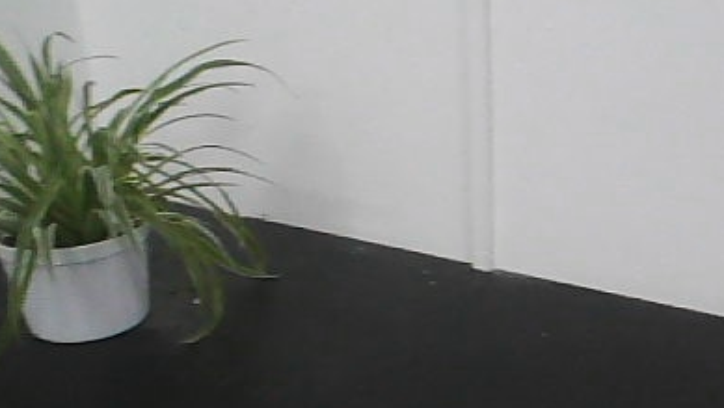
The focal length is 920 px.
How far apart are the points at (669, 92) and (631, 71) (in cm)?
5.3
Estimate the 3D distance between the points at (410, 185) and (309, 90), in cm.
20.9
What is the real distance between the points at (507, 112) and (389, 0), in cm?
22.0
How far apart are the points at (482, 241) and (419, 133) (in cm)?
17.7
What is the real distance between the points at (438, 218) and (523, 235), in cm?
13.8
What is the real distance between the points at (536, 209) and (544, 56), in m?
0.21
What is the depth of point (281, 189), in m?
1.44
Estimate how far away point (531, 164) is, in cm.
122.7
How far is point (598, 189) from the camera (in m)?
1.20
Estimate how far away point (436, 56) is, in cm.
123.6
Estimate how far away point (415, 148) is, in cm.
130.6
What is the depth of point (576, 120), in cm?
117.6
